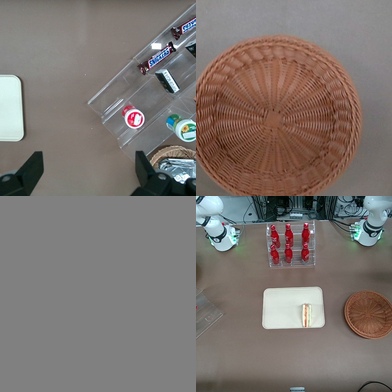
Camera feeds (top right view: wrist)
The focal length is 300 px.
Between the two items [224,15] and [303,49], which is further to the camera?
[224,15]

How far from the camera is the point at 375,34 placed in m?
0.554

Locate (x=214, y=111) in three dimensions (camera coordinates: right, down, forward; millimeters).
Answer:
(-145, 24, 539)

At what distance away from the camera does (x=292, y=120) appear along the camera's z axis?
1.808ft

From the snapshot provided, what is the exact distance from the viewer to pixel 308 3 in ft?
1.761

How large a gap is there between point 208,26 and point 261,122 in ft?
0.636

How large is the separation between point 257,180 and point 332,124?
6.77 inches

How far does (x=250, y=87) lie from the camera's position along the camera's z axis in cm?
53.6

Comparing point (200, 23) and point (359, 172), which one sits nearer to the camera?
point (200, 23)

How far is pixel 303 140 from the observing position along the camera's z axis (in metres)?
0.559

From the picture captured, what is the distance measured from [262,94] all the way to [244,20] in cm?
13.4

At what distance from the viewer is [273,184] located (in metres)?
0.554

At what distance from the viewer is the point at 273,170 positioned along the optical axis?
56.4 cm

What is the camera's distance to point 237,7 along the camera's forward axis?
52.8cm

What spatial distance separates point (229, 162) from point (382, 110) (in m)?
0.297

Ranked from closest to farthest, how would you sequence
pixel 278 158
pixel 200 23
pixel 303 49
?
pixel 303 49 < pixel 200 23 < pixel 278 158

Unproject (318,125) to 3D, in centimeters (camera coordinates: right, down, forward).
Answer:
(4.2, 5.0, 55.6)

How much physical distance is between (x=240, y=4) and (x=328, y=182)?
1.132 ft

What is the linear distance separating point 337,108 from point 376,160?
5.37 inches

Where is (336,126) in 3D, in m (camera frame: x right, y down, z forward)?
(0.075, 0.051, 0.552)

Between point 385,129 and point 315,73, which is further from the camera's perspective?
point 385,129

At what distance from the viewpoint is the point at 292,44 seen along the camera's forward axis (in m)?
0.489

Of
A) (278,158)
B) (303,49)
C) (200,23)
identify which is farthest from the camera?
(278,158)
